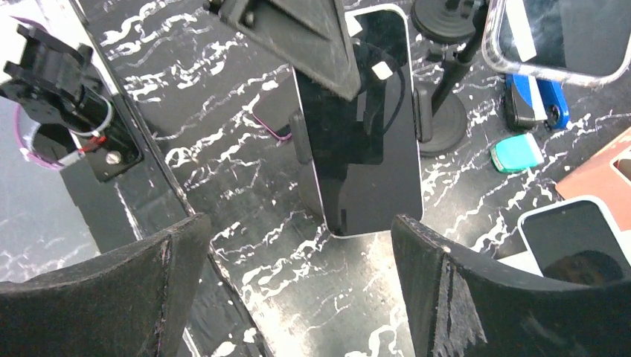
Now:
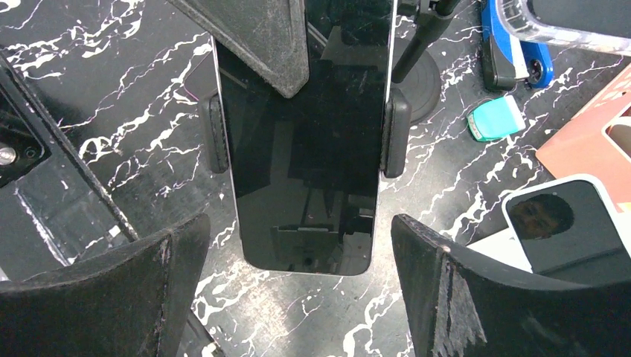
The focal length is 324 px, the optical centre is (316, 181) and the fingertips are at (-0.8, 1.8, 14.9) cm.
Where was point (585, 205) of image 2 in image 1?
[591, 224]
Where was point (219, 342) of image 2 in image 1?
[260, 327]
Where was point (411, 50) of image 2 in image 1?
[440, 89]
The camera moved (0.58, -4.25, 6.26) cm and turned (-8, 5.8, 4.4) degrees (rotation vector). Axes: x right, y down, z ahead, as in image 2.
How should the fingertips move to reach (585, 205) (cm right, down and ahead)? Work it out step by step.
Match in image 1: (591, 224)
Lens distortion: small
Corrected for the turn = (591, 224) rotated by (8, -5.8, -4.4) degrees = (539, 159)
Parallax in x = 539 − 585 = -46 px
Pixels from centre = 539 − 316 = 223 px
Depth = (focal length × move right − pixels from centre × move ahead) / parallax = (324 × 0.58 − 223 × 6.26) / (-46) = (187.92 − 1395.98) / (-46) = -1208.06 / (-46) = 26.3 cm
Right of the camera ≈ 22.3 cm
Down from the camera ≈ 2.0 cm
From the fingertips = (right, down, depth) − fingertips = (22.3, 2.0, 26.3) − (-0.8, 1.8, 14.9) = (23.1, 0.2, 11.4) cm
Would the fingertips close on that exact spot? no
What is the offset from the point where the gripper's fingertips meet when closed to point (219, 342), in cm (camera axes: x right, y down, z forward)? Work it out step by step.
Match in image 1: (260, 327)
Lens distortion: small
Corrected for the turn = (260, 327) rotated by (8, -5.8, -4.4) degrees = (239, 283)
Parallax in y = 283 − 342 = -59 px
Pixels from centre = 283 − 181 = 102 px
Depth = (focal length × move down − pixels from centre × move ahead) / parallax = (324 × (-4.25) − 102 × 6.26) / (-59) = (-1377 − 638.52) / (-59) = -2015.52 / (-59) = 34.2 cm
Right of the camera ≈ -10.3 cm
Down from the camera ≈ 17.2 cm
From the fingertips = (right, down, depth) − fingertips = (-10.3, 17.2, 34.2) − (-0.8, 1.8, 14.9) = (-9.5, 15.4, 19.3) cm
Would the fingertips close on that exact spot? no
